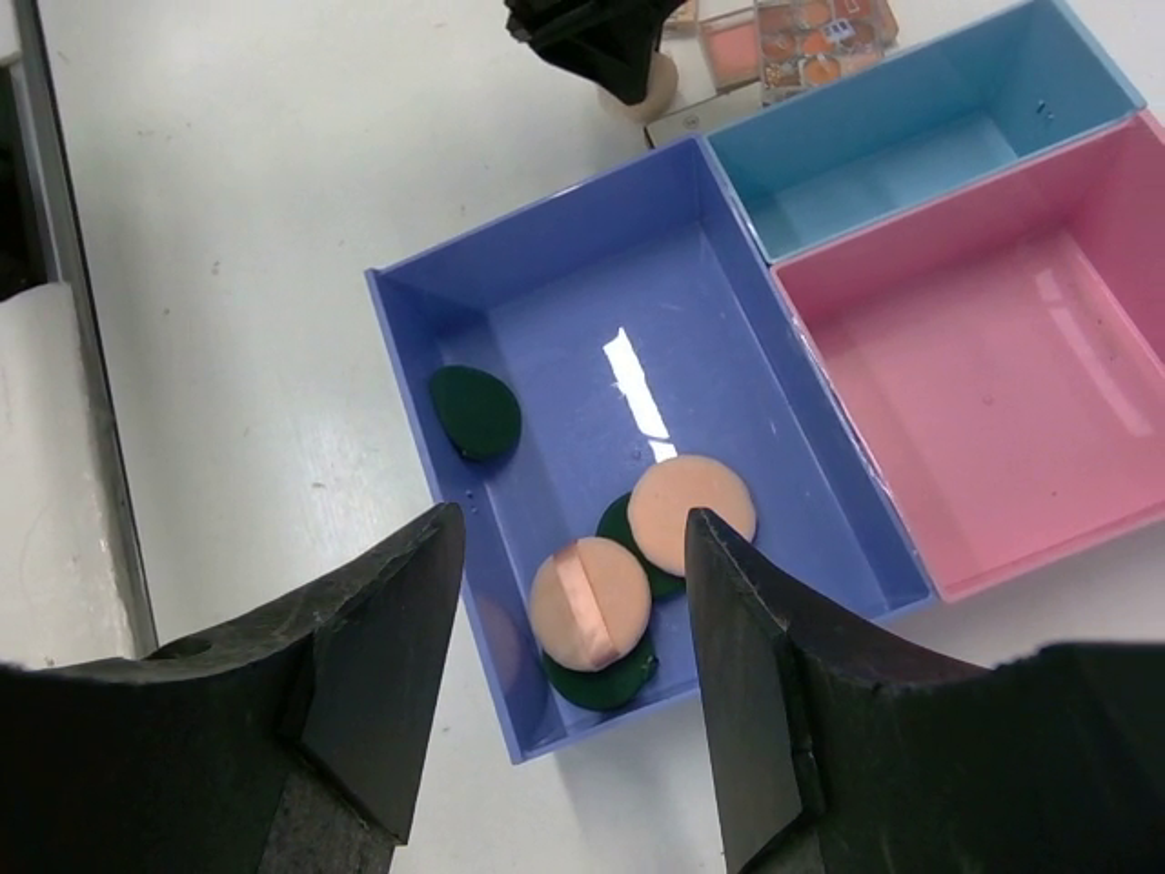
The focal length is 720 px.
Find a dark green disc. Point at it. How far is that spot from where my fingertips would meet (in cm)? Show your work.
Where the fingertips would meet: pixel (570, 523), depth ≈ 14.9 cm
Dark green disc: pixel (605, 691), depth ≈ 32.1 cm
Forward = object depth − fingertip depth = 32.1 − 14.9 = 17.2 cm
Right of the fingertips ≈ 0.9 cm
Down from the fingertips ≈ 9.7 cm
Straight-line distance = √(forward² + right² + down²) = √(17.2² + 0.9² + 9.7²) = 19.8 cm
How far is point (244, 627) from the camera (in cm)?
8.4
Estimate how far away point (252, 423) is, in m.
0.41
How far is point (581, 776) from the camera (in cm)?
32.4
